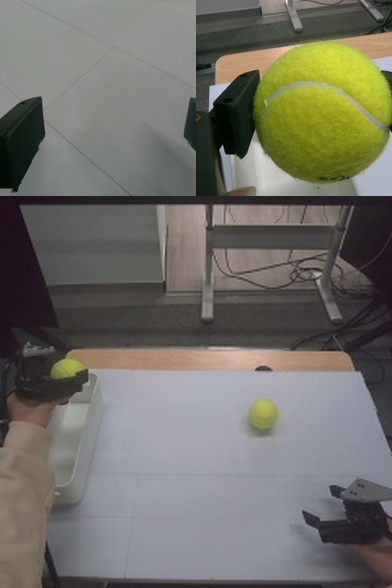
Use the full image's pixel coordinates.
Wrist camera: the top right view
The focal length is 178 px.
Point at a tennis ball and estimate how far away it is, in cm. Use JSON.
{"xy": [322, 110], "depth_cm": 7.2}
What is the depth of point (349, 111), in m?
0.072
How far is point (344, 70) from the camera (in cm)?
7.5
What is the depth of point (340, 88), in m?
0.073
